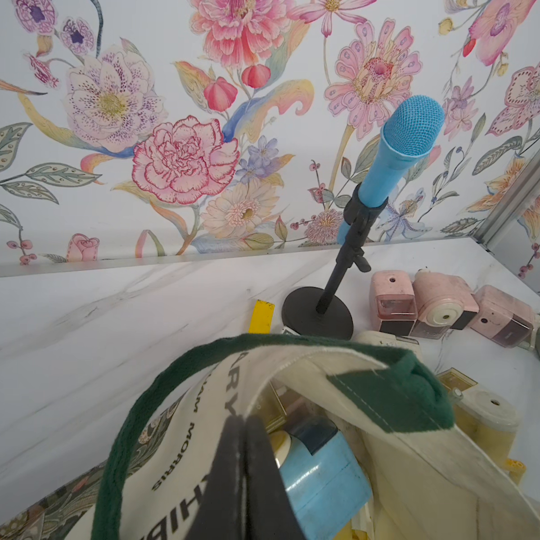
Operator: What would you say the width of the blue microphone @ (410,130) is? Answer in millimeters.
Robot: Approximately 39 mm.
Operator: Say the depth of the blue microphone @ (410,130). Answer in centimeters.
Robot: Approximately 26.2 cm.
